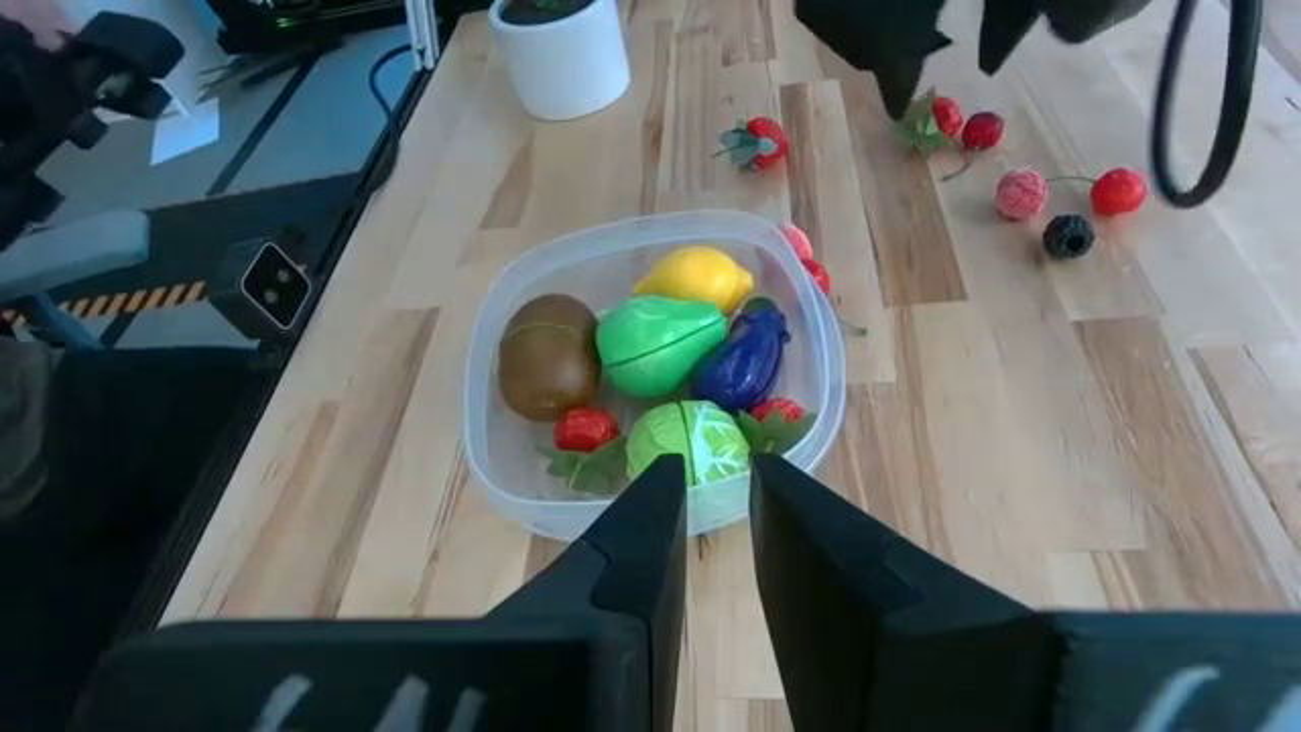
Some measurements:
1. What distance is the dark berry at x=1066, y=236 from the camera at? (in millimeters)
roughly 341 mm
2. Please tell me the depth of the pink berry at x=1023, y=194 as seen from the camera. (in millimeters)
roughly 365 mm
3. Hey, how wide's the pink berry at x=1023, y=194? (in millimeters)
roughly 27 mm
